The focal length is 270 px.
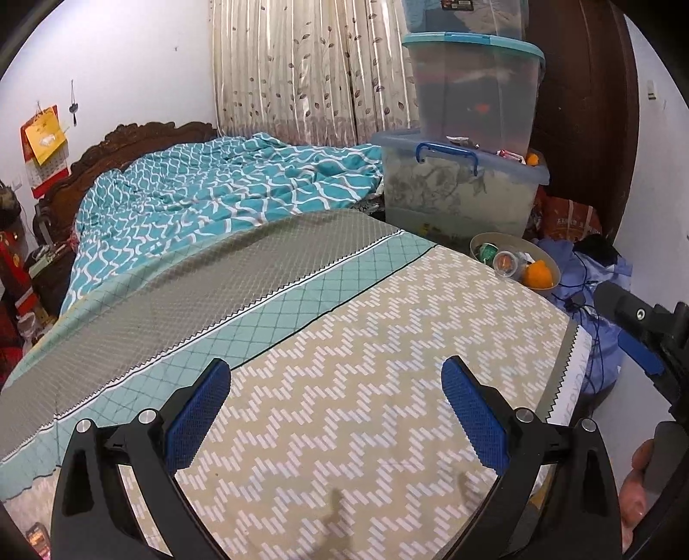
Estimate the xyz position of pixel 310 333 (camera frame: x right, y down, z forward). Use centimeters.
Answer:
(-3.4, 5.3, 31.8)

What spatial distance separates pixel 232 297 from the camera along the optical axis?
38.6cm

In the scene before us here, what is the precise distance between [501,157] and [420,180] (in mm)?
221

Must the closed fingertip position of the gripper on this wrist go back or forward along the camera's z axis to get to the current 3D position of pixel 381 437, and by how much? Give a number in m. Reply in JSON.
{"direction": "forward", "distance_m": 0.078}

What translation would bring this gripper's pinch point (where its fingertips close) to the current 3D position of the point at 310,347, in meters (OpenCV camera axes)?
(-0.032, 0.031, 0.169)

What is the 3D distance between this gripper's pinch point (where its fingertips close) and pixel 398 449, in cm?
13.5

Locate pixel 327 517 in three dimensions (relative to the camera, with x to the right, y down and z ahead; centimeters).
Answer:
(-0.8, 18.0, 15.2)

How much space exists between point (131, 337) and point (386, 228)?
522 millimetres

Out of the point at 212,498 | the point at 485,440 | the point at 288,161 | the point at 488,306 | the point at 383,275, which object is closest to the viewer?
the point at 485,440

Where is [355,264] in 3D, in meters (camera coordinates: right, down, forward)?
(0.027, -0.042, 0.436)

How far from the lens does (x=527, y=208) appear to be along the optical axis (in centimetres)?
47.5

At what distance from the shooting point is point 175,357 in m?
0.291

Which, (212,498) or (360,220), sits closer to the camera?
(212,498)

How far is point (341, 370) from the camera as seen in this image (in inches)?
10.68

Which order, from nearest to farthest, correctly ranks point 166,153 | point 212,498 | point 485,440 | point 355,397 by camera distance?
point 485,440 → point 212,498 → point 355,397 → point 166,153

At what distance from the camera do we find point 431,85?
1.582 feet

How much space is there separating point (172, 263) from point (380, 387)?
1.547 ft

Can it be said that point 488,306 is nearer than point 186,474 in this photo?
No

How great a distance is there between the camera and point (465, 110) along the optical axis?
0.477 meters

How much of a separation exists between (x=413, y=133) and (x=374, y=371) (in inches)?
26.43

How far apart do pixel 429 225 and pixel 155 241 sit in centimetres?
81.4

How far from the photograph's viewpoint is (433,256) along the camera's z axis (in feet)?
1.433

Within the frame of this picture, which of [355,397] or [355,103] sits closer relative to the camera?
[355,397]

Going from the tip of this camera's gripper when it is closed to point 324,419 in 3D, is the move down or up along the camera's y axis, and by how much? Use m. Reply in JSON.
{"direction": "down", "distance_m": 0.086}

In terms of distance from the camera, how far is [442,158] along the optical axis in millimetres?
529

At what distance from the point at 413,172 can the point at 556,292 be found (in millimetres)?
566

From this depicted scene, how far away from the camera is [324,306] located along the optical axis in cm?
35.5
